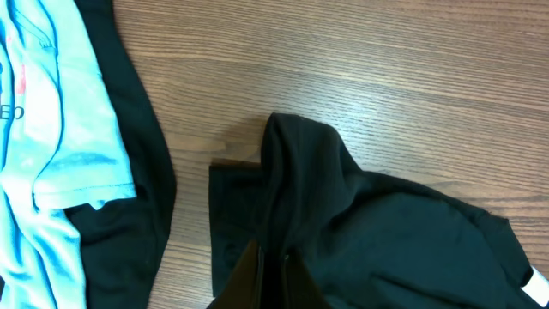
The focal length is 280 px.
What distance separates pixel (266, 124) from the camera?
31.0 centimeters.

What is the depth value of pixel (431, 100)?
30.8 centimeters.

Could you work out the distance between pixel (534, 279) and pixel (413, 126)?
21.7 centimeters.

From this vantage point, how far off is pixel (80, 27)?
27.9 centimeters.

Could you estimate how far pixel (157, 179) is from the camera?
29.8 centimeters.

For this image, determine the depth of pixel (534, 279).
30.8 centimeters.

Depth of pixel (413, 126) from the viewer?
31.0 centimeters.

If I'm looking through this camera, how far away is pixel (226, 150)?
31.3 centimeters.

